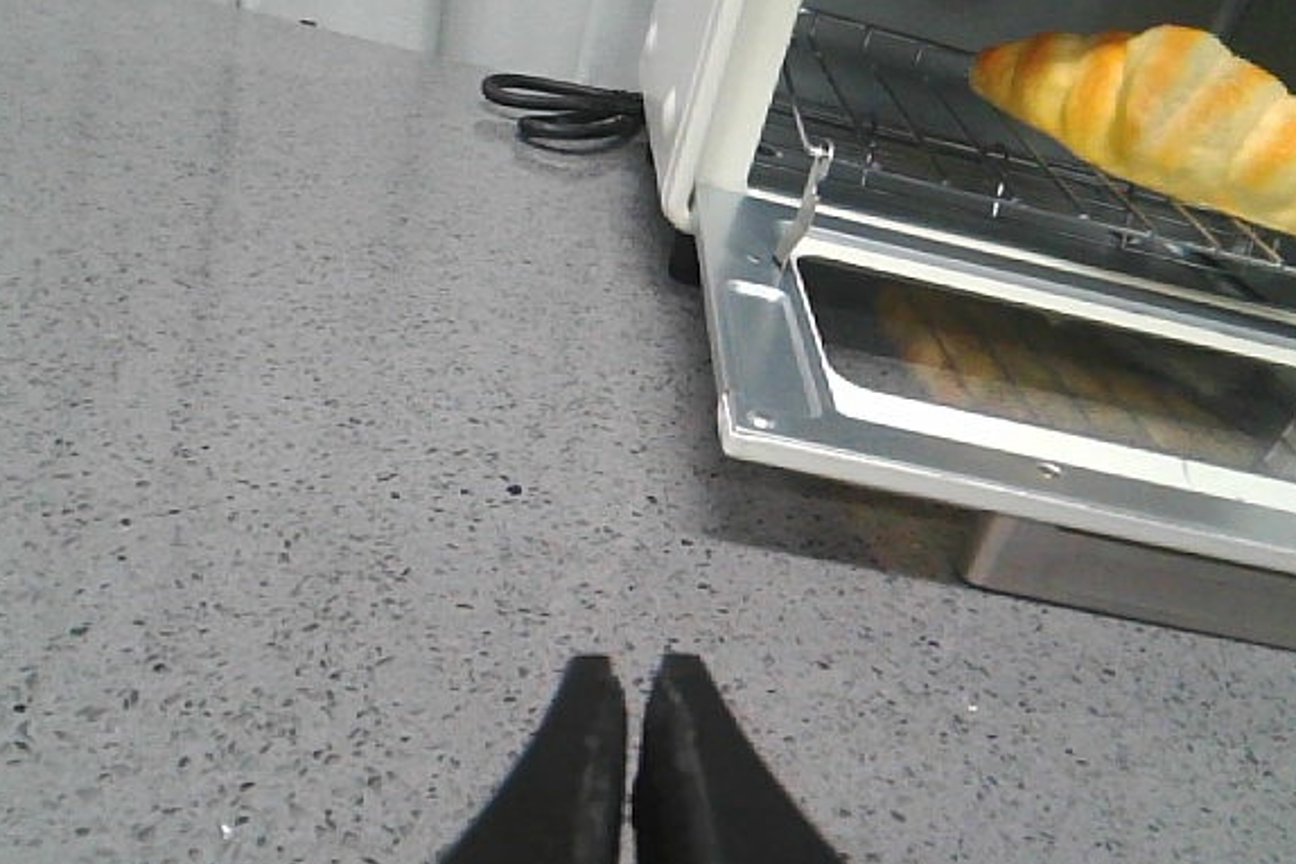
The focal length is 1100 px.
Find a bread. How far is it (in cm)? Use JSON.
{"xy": [1159, 104], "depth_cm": 37.7}
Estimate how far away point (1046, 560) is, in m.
0.279
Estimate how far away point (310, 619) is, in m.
0.222
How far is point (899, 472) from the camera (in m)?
0.260
